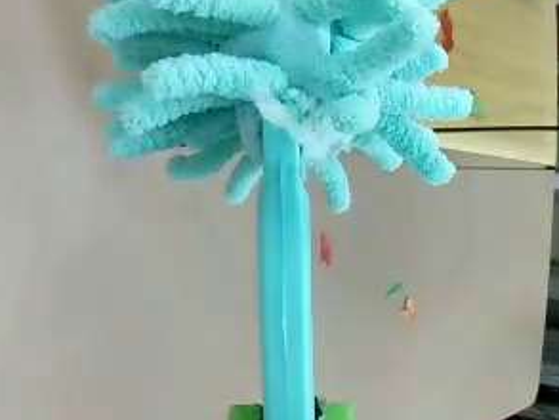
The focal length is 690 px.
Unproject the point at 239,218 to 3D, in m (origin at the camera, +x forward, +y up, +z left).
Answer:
(0.632, -0.007, 0.037)

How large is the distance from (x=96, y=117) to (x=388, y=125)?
423 millimetres

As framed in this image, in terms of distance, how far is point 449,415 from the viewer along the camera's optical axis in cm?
94.2

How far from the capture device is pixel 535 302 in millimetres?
1162

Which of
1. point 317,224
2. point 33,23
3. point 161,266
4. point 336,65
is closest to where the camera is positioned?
point 336,65

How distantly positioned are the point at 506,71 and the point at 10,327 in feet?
1.67

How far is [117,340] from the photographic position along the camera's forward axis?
0.54 metres

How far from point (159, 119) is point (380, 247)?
690 mm

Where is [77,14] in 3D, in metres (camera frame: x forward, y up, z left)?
(0.506, 0.154, 0.155)

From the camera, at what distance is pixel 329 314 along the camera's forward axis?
28.62 inches

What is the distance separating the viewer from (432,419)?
2.974 ft

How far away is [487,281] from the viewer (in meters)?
1.01

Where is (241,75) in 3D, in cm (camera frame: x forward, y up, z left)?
(11.6, 2.3, 0.6)

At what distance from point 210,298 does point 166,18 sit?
0.50 meters

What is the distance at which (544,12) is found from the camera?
0.74m

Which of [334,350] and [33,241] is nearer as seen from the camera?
[33,241]

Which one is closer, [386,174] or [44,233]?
[44,233]

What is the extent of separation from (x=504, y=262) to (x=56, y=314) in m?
0.77

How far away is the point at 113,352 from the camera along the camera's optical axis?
53.3 cm

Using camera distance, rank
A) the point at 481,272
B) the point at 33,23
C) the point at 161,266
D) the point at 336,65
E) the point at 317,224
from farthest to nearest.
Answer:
the point at 481,272 > the point at 317,224 > the point at 161,266 > the point at 33,23 > the point at 336,65

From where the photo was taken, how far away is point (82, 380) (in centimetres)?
51.1

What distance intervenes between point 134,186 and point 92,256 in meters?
0.07

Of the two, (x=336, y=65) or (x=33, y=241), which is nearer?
(x=336, y=65)
